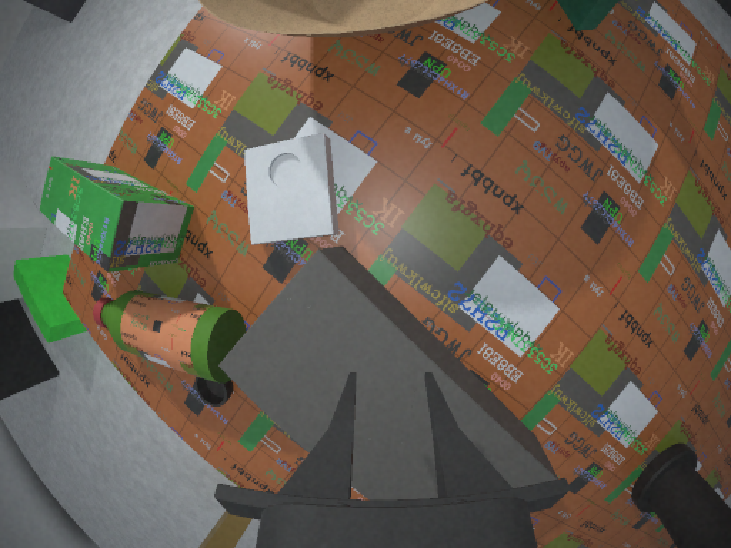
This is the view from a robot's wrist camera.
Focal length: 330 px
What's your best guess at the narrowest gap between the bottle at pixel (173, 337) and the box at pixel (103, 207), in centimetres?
2.6
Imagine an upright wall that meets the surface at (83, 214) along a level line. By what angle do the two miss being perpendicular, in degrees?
0
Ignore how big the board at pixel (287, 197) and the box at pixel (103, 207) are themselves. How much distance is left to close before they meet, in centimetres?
6.3
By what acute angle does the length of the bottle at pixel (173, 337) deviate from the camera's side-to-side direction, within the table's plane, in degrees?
5
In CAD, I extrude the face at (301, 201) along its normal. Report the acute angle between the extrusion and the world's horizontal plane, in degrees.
90
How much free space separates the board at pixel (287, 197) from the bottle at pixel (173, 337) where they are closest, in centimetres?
5.1
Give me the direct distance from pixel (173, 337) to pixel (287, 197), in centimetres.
13.1
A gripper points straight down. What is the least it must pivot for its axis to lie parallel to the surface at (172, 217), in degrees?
0
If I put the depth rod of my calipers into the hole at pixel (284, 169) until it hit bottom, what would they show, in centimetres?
0.3
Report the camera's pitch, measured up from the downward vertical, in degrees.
11
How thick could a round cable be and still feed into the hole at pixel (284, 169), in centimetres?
2.5
